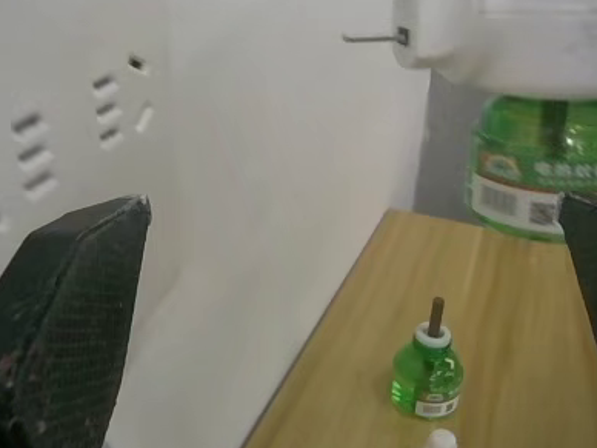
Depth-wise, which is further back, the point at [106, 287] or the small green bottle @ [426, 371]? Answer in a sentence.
The small green bottle @ [426, 371] is further.
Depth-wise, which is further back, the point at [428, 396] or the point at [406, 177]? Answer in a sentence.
The point at [406, 177] is further.
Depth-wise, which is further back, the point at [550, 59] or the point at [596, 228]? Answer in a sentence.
The point at [550, 59] is further.
